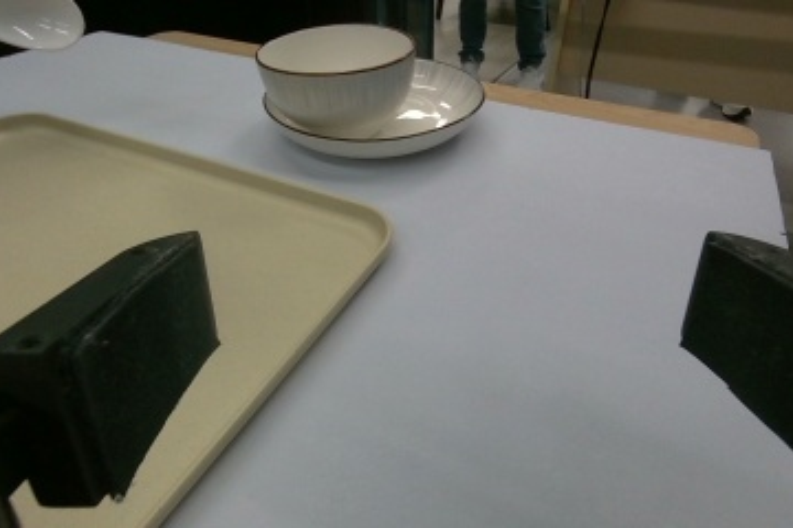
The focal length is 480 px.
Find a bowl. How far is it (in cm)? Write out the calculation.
Pixel: (360, 80)
Endpoints: (263, 79), (410, 79)
Span in pixels = 410 - 263 = 147 px
True span ≈ 10.2 cm
Depth = focal length · true span / span in pixels = 480 · 10.2 / 147 = 33.3 cm
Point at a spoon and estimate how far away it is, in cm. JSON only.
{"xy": [36, 25], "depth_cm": 31.4}
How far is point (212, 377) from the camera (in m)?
0.21
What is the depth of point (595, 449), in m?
0.19
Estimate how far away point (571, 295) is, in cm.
25.5
